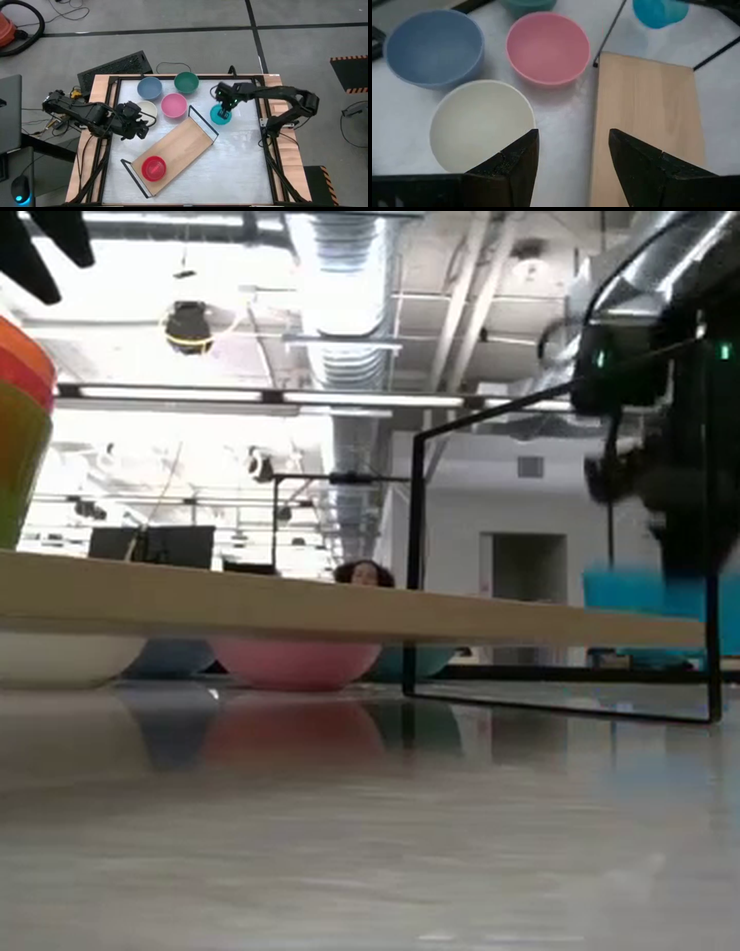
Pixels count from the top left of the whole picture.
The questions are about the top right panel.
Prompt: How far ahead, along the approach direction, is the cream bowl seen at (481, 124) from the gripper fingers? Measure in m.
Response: Approx. 0.213 m.

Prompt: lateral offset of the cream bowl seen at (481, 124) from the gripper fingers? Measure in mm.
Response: 152 mm left.

